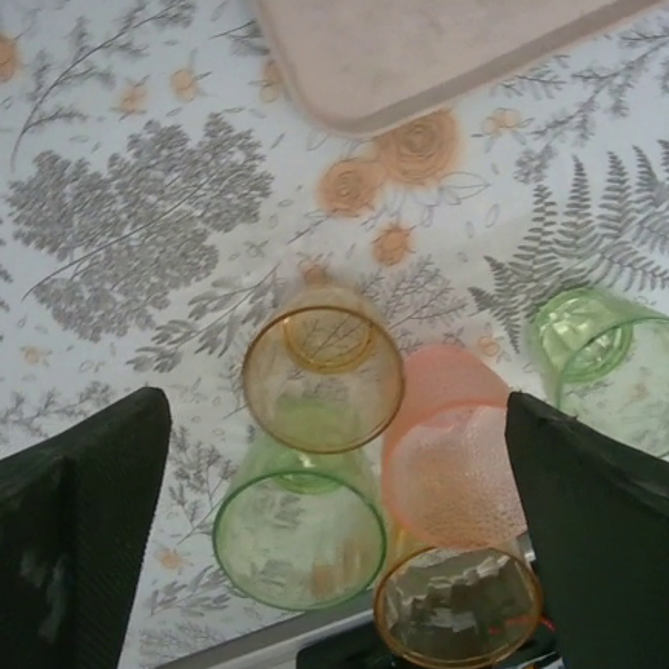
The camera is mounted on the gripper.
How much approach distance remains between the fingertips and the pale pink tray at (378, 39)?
Around 0.213 metres

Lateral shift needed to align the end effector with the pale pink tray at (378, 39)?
0.019 metres right

